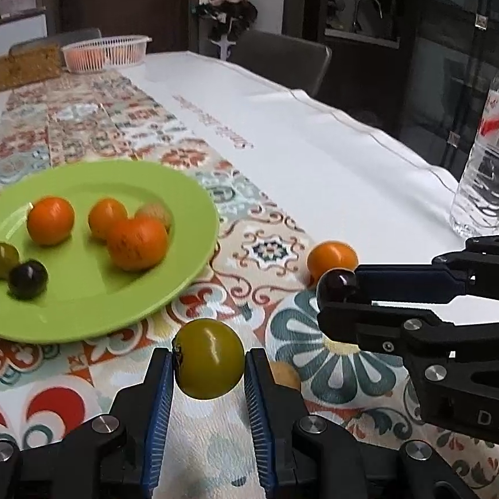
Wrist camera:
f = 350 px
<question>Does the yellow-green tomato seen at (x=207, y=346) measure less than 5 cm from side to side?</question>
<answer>Yes.</answer>
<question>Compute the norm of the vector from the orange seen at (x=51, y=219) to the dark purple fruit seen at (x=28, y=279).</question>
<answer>5.6 cm.</answer>
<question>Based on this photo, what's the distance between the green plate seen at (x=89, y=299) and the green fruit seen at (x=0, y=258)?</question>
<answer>7.6 cm.</answer>
